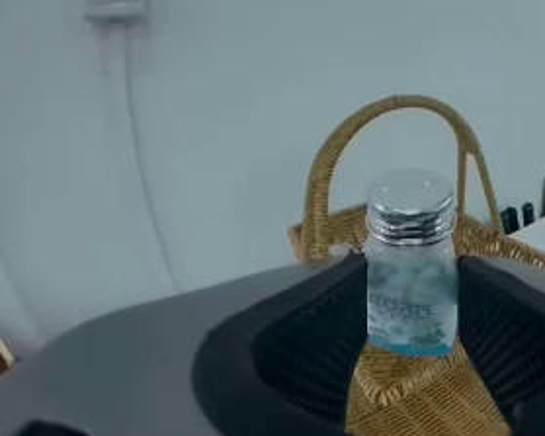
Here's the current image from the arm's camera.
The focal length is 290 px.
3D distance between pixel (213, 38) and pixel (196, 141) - 154 millimetres.
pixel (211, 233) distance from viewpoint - 531 millimetres.
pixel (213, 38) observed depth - 404 millimetres.
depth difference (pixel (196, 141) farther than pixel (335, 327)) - 372 millimetres.
